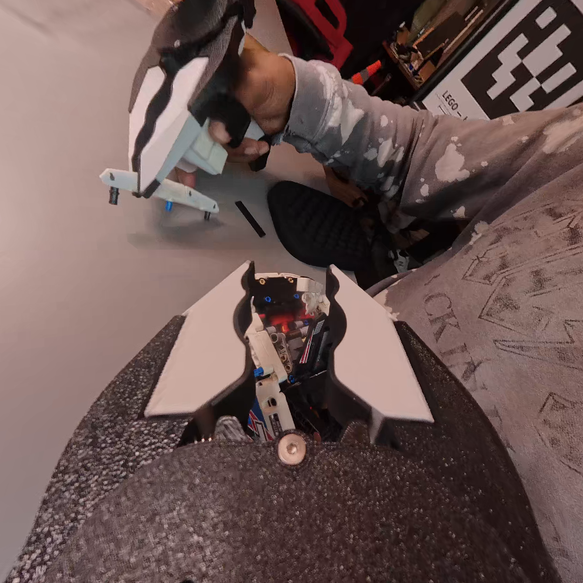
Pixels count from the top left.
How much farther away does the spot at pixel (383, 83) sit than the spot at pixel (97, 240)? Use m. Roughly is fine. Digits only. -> 2.39
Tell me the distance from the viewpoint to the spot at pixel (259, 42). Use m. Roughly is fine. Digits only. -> 0.44
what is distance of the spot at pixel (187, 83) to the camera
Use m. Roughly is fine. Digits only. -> 0.17
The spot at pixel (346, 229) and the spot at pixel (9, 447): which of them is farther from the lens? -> spot at pixel (346, 229)
